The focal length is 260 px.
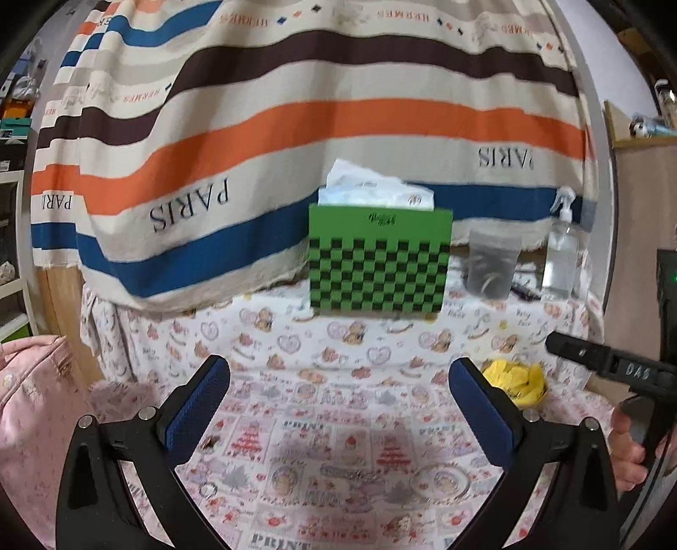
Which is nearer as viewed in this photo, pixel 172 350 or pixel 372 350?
pixel 372 350

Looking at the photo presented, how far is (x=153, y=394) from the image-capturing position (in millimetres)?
318

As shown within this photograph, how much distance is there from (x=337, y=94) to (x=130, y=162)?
1.095 ft

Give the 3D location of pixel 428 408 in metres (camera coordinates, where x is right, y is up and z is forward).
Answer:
(0.132, -0.181, 0.324)

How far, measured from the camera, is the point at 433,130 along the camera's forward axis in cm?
33.8

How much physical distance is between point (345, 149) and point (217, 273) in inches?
10.47

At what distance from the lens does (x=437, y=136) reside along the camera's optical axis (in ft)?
1.12

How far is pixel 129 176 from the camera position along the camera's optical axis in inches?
10.30

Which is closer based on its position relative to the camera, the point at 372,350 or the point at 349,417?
the point at 349,417

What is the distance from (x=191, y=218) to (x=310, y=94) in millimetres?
236

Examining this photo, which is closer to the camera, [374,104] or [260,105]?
[260,105]

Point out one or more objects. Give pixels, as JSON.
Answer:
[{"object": "small silver chain", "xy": [349, 474]}, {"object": "tiny ring", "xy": [207, 491]}]

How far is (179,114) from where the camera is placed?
226mm

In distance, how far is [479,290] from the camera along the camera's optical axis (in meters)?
0.36

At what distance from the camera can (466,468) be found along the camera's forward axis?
0.21 metres

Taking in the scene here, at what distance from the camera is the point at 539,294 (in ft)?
1.22

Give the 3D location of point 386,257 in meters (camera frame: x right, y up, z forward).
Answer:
(0.059, 0.029, 0.303)

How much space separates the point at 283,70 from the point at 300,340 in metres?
0.39
